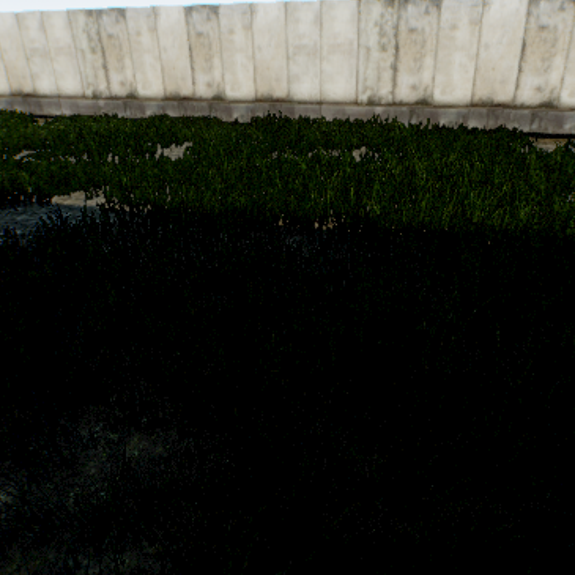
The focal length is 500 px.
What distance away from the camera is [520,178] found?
8789 millimetres

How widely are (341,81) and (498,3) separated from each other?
5042mm

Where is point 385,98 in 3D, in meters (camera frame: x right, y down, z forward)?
(3.23, -6.10, 16.74)

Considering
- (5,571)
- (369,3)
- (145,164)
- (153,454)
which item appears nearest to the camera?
(5,571)

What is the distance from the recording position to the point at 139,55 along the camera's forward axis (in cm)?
1937

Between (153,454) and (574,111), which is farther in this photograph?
(574,111)

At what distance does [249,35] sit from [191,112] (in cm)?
353

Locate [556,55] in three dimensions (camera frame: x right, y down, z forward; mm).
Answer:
(7775, -6609, 14586)

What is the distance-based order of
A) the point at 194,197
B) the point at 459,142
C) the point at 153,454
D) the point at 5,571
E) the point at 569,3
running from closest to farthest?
the point at 5,571 < the point at 153,454 < the point at 194,197 < the point at 459,142 < the point at 569,3

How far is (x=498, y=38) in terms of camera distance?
15.0 metres

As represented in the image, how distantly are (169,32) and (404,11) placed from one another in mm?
8227

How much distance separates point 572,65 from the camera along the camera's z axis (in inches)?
572

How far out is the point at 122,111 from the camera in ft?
67.2

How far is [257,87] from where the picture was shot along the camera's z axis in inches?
716

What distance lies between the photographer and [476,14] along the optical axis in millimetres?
14967

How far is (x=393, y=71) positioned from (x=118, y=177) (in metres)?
10.3

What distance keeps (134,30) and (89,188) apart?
472 inches

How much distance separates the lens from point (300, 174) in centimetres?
925

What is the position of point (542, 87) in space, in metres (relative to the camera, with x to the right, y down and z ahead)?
(7.59, -5.88, 14.99)

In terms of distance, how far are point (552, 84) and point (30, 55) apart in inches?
753

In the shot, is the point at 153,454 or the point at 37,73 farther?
the point at 37,73

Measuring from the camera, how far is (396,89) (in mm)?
16519

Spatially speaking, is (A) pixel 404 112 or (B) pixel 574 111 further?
(A) pixel 404 112
